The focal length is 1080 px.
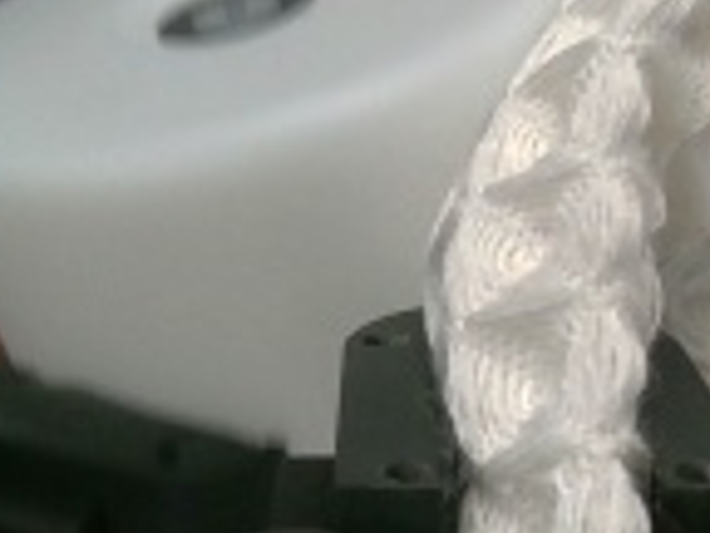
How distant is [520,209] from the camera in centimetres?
8.7

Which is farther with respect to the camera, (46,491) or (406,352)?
(46,491)

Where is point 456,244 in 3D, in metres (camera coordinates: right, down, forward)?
(0.009, -0.002, 0.089)

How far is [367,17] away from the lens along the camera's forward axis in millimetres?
148

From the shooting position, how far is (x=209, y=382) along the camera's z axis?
5.85 inches

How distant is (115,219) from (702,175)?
7.1 centimetres

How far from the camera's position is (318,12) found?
0.154 m

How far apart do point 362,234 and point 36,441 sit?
4.8 centimetres

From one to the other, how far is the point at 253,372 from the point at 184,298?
0.047 ft

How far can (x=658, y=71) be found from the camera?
95 mm

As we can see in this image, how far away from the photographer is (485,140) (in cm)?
9.2

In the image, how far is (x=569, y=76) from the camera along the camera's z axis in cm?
9.2

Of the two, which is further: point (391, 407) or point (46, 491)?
point (46, 491)

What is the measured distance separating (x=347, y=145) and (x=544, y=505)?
0.067 meters

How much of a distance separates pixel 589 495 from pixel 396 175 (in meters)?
0.068

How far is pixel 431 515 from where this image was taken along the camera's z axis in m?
0.077

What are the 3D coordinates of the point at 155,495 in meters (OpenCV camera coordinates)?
(-0.024, 0.028, 0.129)

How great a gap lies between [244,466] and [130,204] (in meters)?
0.035

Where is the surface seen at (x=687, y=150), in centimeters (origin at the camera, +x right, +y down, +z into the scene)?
(3.2, -1.1, 10.2)

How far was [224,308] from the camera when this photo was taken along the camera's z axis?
5.59 inches
